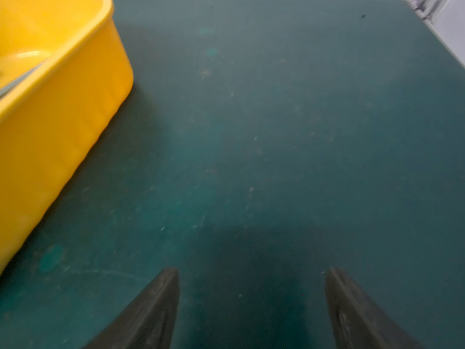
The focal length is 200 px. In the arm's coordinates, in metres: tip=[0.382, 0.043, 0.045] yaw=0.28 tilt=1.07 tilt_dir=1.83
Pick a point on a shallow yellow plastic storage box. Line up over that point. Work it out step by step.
Shallow yellow plastic storage box: at (22, 148)
Spot straight below the gripper: (242, 290)
Error right in the image ~ -0.122 m
Error up in the image ~ 0.055 m
Image right, in the arm's axes = (cos(yaw), sin(yaw)) = (cos(0.28), sin(0.28)) = (0.961, 0.276)
Image up, in the arm's axes = (-sin(yaw), cos(yaw)) = (-0.276, 0.961)
Move = error right * image right + error up * image up = -0.122 * (0.961, 0.276) + 0.055 * (-0.276, 0.961) = (-0.132, 0.019) m
Goal = tip + move = (0.382, 0.043) + (-0.132, 0.019) = (0.250, 0.062) m
Distance to move = sqrt((-0.132)**2 + 0.019**2) = 0.133 m
Lined up to begin with (within 0.02 m)? 0.133 >= 0.02, so no
